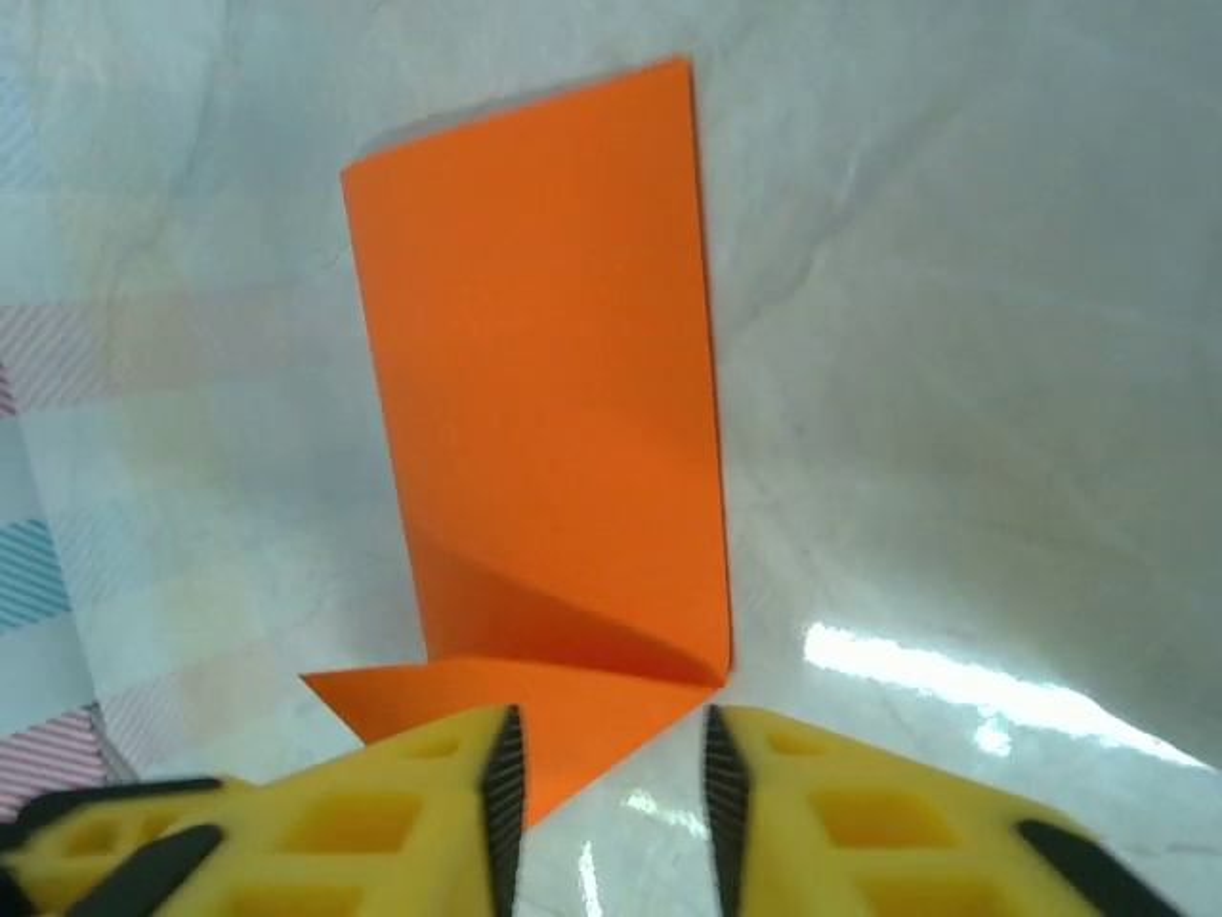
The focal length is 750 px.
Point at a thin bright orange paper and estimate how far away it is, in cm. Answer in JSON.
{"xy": [527, 249], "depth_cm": 14.3}
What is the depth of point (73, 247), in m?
0.35
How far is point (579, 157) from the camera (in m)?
0.13
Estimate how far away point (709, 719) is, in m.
0.09
